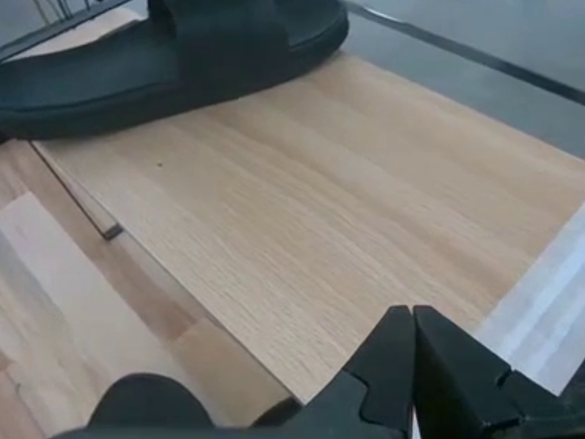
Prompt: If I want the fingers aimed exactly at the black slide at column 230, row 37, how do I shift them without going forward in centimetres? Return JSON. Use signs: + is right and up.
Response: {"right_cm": -9.5, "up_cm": 6.4}

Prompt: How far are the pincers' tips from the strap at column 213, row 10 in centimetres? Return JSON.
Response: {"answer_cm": 27.8}

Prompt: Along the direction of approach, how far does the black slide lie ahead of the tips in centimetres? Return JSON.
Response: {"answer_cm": 24.1}

